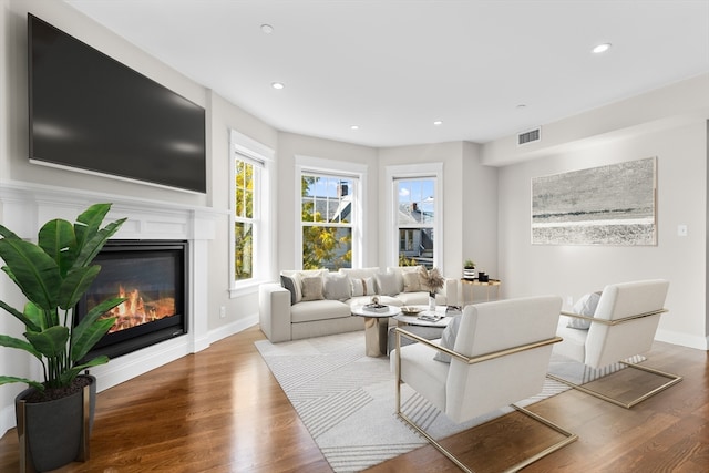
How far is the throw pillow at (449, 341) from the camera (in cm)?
198.7
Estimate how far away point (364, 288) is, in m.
5.027
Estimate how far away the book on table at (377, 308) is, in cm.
377.3
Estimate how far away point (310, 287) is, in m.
4.609
